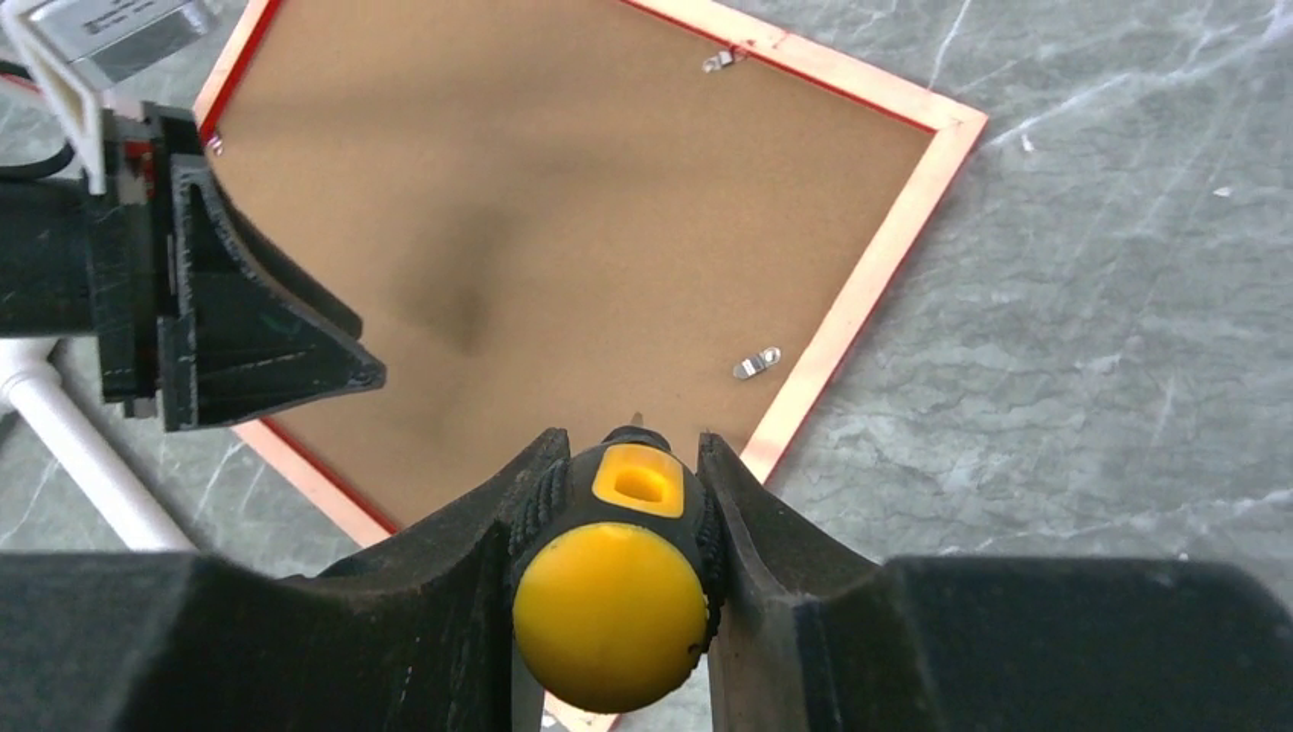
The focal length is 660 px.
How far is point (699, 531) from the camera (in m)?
0.099
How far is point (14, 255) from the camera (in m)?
0.211
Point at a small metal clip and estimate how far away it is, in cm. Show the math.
Location: (761, 362)
Edges: (734, 374), (779, 352)
Apparent size = √((779 - 734)² + (374 - 352)²) = 50 px
Actual size ≈ 2.3 cm
Distance = focal length · actual size / apparent size = 660 · 2.3 / 50 = 30.4 cm
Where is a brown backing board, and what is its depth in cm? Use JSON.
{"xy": [586, 214], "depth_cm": 34.5}
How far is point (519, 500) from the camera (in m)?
0.100
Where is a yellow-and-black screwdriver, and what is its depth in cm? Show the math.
Location: (616, 529)
Edges: (516, 638), (717, 513)
Apparent size = √((717 - 516)² + (638 - 513)²) = 237 px
Actual size ≈ 3.4 cm
Distance = focal length · actual size / apparent size = 660 · 3.4 / 237 = 9.5 cm
